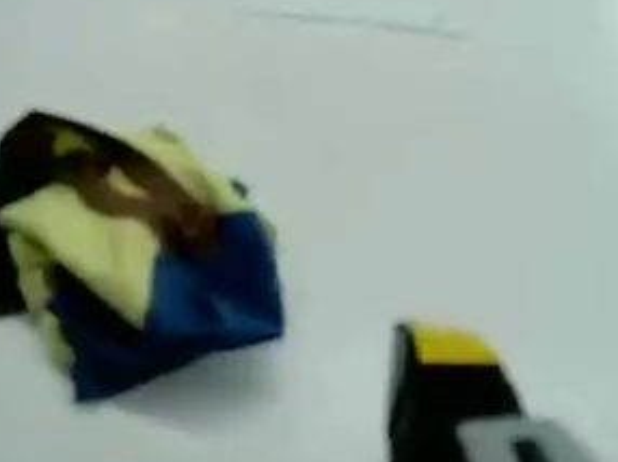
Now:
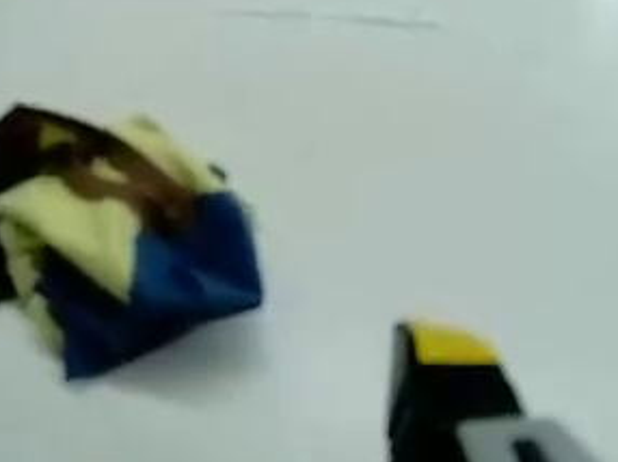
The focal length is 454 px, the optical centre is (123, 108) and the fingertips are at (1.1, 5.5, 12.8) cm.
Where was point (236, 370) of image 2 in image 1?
[254, 400]
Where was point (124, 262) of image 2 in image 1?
[139, 285]
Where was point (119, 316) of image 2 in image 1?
[133, 340]
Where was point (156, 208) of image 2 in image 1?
[175, 227]
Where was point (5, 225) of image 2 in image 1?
[16, 238]
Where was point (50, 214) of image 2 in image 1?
[64, 230]
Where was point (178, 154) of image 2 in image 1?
[199, 169]
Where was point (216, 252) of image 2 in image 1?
[236, 277]
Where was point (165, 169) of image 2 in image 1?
[185, 185]
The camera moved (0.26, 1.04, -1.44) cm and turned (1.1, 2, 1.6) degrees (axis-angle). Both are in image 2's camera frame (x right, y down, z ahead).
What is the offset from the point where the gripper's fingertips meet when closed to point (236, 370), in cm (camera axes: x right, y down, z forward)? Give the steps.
Match in image 1: (254, 400)
Lens distortion: too large to triangulate
Depth by eye ≈ 19.3 cm
Right of the camera ≈ 5.6 cm
Down from the camera ≈ 13.0 cm
Offset = (right, down, depth) - fingertips = (5.6, 13.0, 19.3) - (1.1, 5.5, 12.8) = (4.5, 7.5, 6.5) cm
Would the fingertips close on that exact spot? no
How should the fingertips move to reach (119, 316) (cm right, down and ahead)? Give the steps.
Match in image 1: (133, 340)
Lens distortion: too large to triangulate
Depth by eye ≈ 19.9 cm
Right of the camera ≈ -0.2 cm
Down from the camera ≈ 9.9 cm
Offset = (right, down, depth) - fingertips = (-0.2, 9.9, 19.9) - (1.1, 5.5, 12.8) = (-1.3, 4.4, 7.1) cm
Would the fingertips close on that exact spot? no
